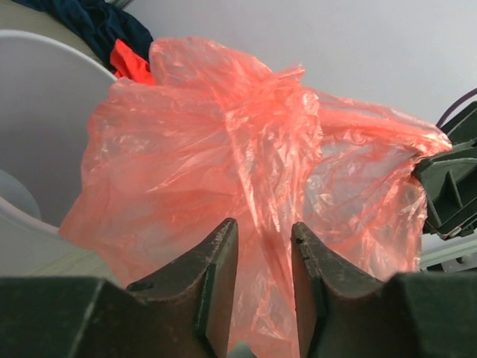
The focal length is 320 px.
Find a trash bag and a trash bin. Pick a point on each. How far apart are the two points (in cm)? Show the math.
Trash bag: pixel (220, 143), depth ≈ 16.7 cm
Trash bin: pixel (30, 86), depth ≈ 39.9 cm
Offset across the image ≈ 29.2 cm
Depth offset = 39.9 - 16.7 = 23.2 cm
Total distance = √(offset across the image² + depth offset²) = √(29.2² + 23.2²) = 37.3 cm
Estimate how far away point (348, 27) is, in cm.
78.0
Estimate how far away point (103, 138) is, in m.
0.18
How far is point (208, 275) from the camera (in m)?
0.08
